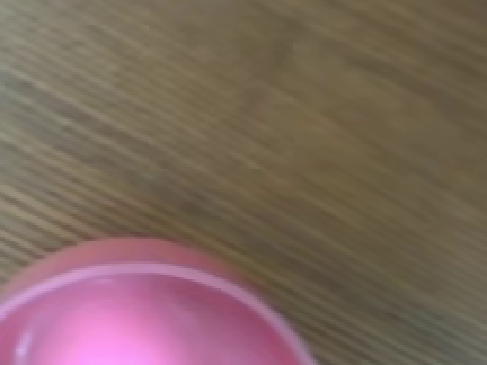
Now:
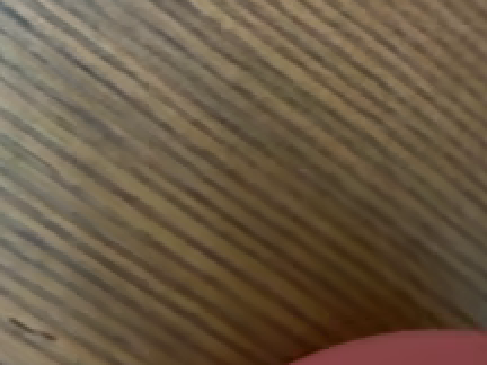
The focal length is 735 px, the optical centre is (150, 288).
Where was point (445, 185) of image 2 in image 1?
[203, 169]
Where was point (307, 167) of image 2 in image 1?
[118, 170]
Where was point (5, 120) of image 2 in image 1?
out of view
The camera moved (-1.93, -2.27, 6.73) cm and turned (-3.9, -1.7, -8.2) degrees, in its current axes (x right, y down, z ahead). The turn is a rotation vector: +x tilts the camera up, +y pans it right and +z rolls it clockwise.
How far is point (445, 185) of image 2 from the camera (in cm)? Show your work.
Same point in image 1: (203, 169)
Lens distortion: small
Corrected for the turn = (203, 169) rotated by (3.9, 1.7, 8.2) degrees = (246, 127)
Parallax in x = 246 − 445 = -199 px
Pixels from centre = 246 − 150 = 96 px
Depth = (focal length × move right − pixels from centre × move ahead) ÷ parallax = (735 × (-1.93) − 96 × 6.73) ÷ (-199) = (-1418.55 − 646.08) ÷ (-199) = -2064.63 ÷ (-199) = 10.4 cm
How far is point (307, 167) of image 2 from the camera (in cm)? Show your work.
Same point in image 1: (118, 170)
Lens distortion: small
Corrected for the turn = (118, 170) rotated by (3.9, 1.7, 8.2) degrees = (160, 116)
Parallax in x = 160 − 307 = -147 px
Pixels from centre = 160 − 150 = 10 px
Depth = (focal length × move right − pixels from centre × move ahead) ÷ parallax = (735 × (-1.93) − 10 × 6.73) ÷ (-147) = (-1418.55 − 67.3) ÷ (-147) = -1485.85 ÷ (-147) = 10.1 cm
